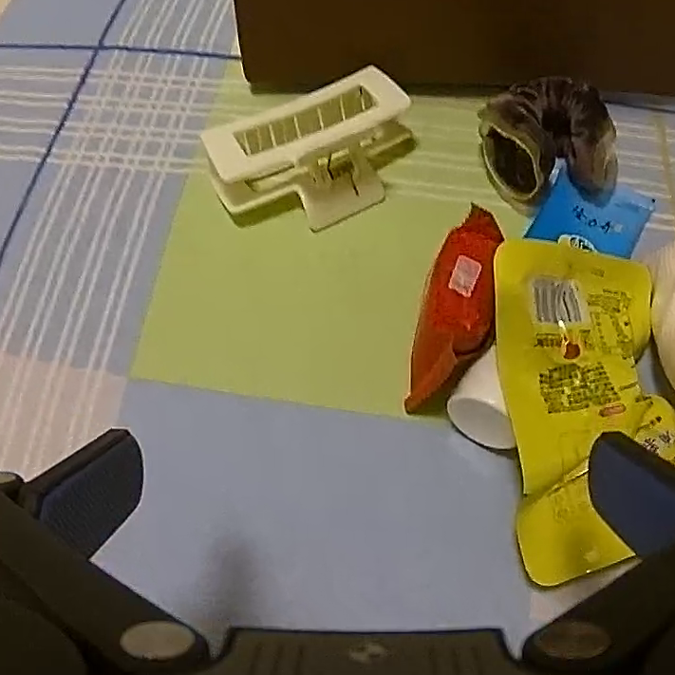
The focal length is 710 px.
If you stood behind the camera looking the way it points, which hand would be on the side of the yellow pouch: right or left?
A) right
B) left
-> A
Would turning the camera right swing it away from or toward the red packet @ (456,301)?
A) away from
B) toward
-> B
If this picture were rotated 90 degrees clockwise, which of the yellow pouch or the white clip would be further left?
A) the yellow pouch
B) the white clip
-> A
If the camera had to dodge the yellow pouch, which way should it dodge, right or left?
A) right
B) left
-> B
